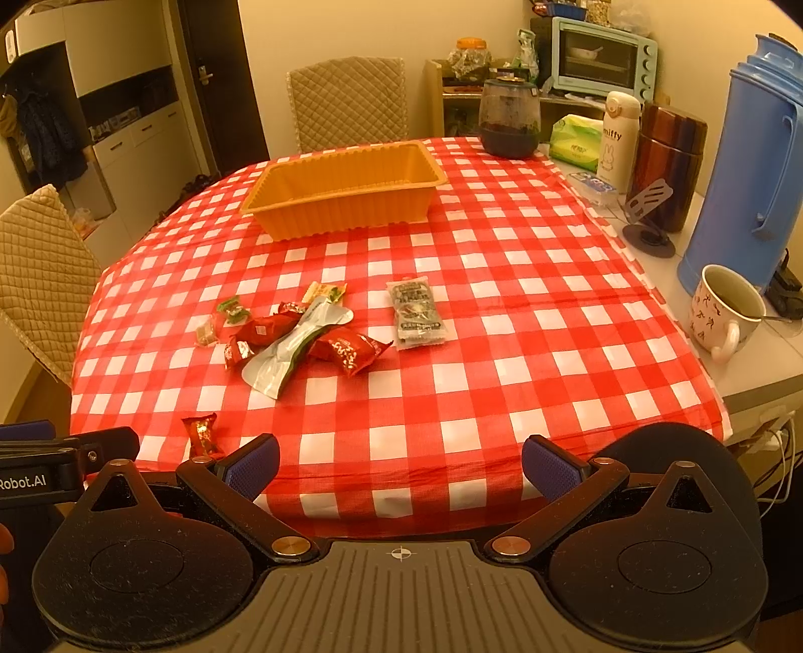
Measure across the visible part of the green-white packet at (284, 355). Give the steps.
True size ≈ 11.1 cm
Edges: (254, 388), (334, 303)
Apparent size = √((334 - 254)² + (388 - 303)²) = 117 px
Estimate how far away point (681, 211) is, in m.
0.439
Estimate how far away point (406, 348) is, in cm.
34.2
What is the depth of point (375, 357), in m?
0.315
